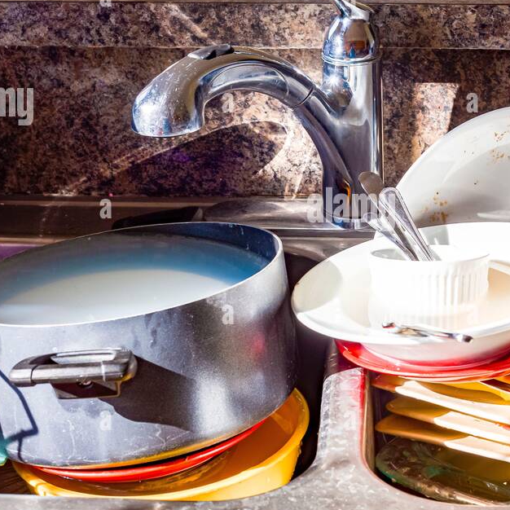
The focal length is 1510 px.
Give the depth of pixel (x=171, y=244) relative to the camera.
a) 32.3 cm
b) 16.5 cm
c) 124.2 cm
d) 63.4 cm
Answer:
c)
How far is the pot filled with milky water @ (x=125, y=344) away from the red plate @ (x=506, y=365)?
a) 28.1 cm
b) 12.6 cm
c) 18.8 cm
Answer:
a)
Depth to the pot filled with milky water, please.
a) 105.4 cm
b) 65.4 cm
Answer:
a)
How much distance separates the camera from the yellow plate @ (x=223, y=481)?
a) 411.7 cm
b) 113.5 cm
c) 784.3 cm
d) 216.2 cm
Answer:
b)
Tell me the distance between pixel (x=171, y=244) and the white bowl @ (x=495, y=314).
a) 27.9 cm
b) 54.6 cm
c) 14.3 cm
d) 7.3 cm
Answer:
a)
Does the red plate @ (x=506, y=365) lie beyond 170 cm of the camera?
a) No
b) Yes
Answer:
a)
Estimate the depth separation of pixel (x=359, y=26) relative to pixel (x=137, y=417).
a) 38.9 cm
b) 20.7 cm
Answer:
b)
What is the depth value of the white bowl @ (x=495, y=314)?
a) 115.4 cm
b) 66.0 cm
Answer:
a)
